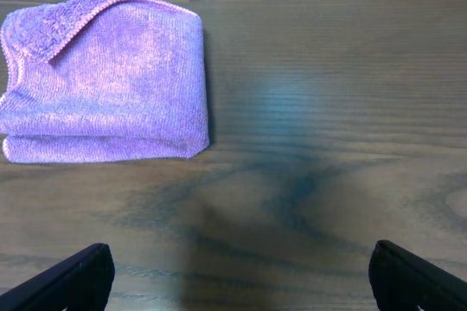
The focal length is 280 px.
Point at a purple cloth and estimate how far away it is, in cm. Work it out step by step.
Pixel: (100, 103)
Endpoints: (8, 81), (204, 81)
Apparent span = 204 - 8 = 196 px
Physical span: about 14.6 cm
Distance from the camera = focal length * physical span / apparent span = 280 * 14.6 / 196 = 20.9 cm
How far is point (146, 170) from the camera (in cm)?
21.1
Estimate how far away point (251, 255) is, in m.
0.19
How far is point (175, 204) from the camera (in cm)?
20.1
